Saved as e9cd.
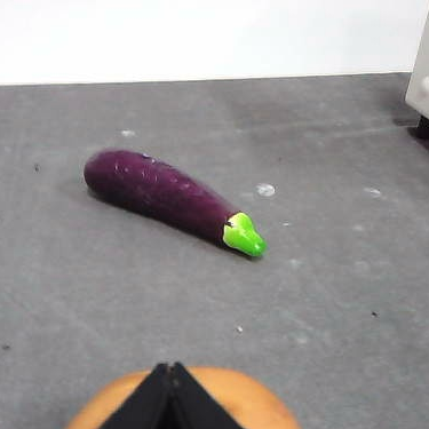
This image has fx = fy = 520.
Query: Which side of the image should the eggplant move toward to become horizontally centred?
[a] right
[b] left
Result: a
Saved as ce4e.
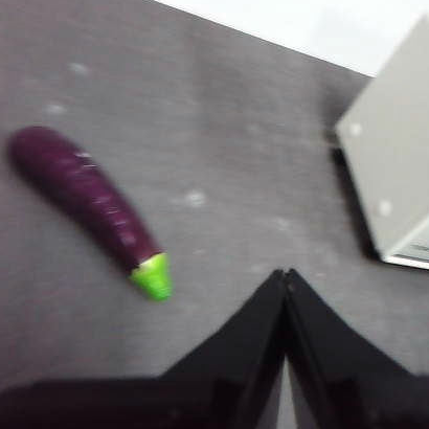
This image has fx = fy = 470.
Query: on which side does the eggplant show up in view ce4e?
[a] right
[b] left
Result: b
